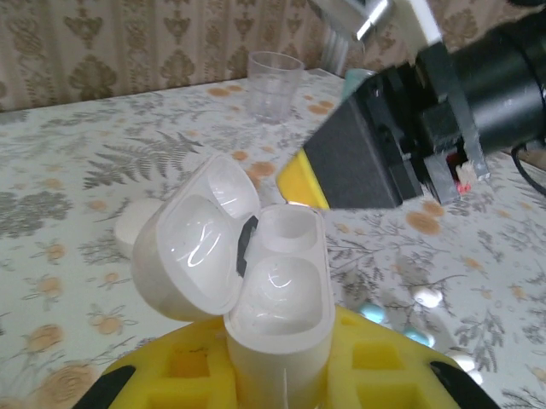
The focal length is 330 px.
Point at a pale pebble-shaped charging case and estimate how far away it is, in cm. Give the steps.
Position in the image: (201, 264)
Edges: (173, 195), (327, 357)
Apparent size = √((327 - 173)² + (357 - 195)²) = 224 px
Real size ≈ 4.2 cm
Distance = focal length · real size / apparent size = 330 · 4.2 / 224 = 6.2 cm
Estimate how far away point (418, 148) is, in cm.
15.7
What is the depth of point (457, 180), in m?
0.146
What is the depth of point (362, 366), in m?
0.069
